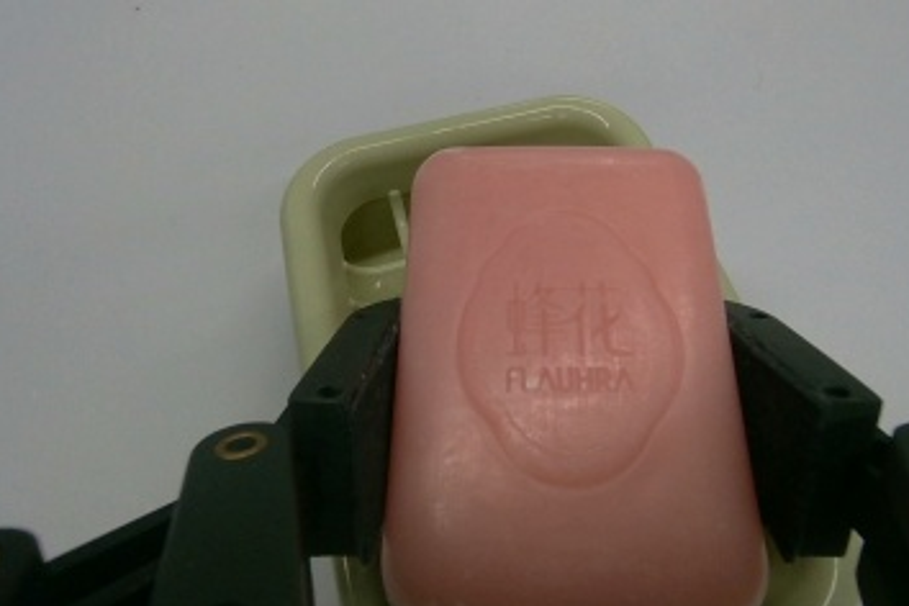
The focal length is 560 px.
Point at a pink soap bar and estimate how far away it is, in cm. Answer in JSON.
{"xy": [573, 502], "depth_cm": 6.9}
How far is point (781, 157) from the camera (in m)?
0.169
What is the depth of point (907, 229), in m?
0.158
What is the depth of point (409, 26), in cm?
19.2
